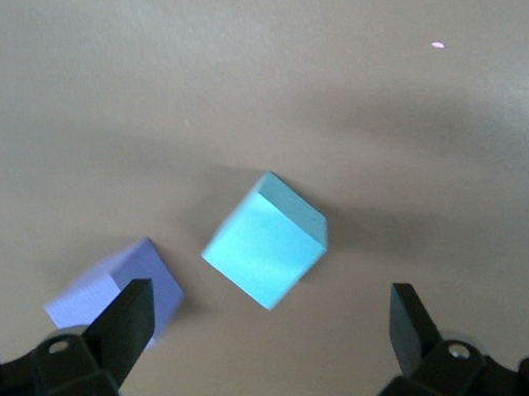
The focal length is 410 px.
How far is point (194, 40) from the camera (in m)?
0.302
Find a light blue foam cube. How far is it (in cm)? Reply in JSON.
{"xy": [272, 237], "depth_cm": 26.6}
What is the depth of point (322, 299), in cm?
33.6
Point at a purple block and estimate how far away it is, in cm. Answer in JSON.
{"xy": [87, 296], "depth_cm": 28.0}
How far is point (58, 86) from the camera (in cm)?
31.5
